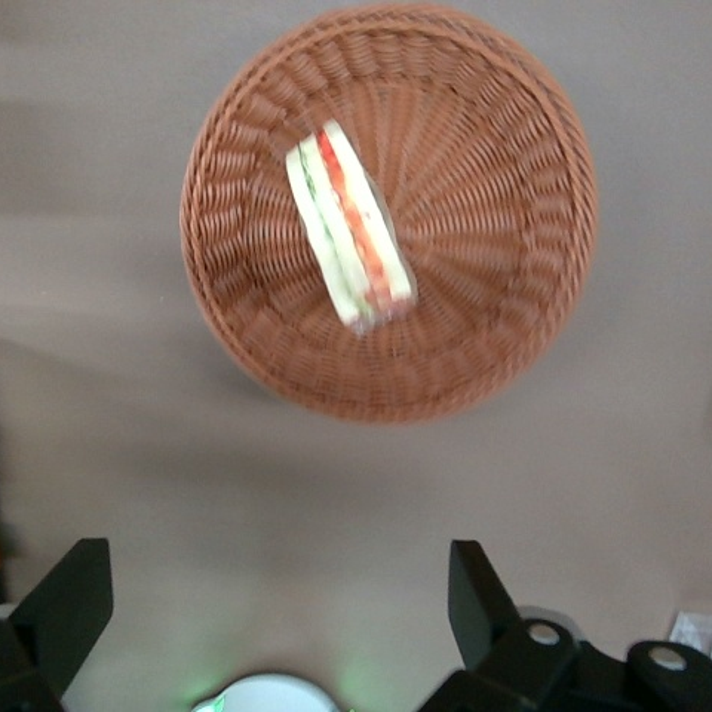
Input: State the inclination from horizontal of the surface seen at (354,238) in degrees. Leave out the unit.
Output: 42
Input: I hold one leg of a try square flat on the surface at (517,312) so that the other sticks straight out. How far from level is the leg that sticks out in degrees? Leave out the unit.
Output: 37
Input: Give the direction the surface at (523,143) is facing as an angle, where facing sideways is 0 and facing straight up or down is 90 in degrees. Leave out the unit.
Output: 28
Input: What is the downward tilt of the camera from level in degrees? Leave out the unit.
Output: 70
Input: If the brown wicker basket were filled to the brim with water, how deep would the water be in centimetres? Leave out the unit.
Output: 4.7
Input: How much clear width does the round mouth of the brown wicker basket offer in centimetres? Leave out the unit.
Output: 27.8
